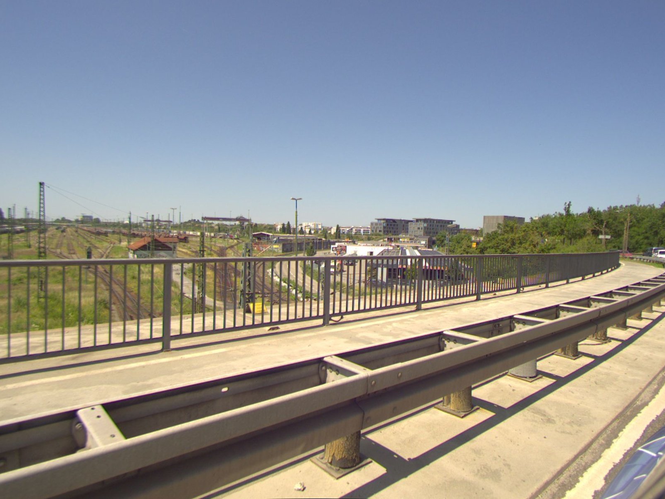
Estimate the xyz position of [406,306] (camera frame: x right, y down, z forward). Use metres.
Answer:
(1.42, 1.04, 7.96)

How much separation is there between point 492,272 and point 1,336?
37.4 meters

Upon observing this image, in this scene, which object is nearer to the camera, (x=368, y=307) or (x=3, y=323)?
(x=368, y=307)

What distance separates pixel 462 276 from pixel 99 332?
36354 millimetres

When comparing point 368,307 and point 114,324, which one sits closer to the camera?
point 368,307

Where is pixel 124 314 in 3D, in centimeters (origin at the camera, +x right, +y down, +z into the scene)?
(-2367, 717, 4646)

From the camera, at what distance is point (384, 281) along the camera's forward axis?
6.91 metres

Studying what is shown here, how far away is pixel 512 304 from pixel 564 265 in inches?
250

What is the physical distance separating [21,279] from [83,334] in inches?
1753

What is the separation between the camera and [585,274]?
15.9 m

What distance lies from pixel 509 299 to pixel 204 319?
119 ft

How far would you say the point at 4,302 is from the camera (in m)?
49.2

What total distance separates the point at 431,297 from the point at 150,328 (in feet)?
125

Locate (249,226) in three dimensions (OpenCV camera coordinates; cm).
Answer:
(-1250, -342, 6204)

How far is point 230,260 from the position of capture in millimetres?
4918

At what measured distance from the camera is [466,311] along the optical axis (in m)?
7.75

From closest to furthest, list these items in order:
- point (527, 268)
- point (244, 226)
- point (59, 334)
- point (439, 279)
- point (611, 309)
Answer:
point (611, 309) < point (439, 279) < point (527, 268) < point (59, 334) < point (244, 226)

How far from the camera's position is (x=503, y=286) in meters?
12.1

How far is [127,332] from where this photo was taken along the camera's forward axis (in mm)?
38255

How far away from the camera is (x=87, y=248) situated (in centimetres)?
6161

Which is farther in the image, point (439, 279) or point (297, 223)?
point (297, 223)

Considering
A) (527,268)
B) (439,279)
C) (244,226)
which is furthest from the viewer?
(244,226)

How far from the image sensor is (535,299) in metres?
9.61
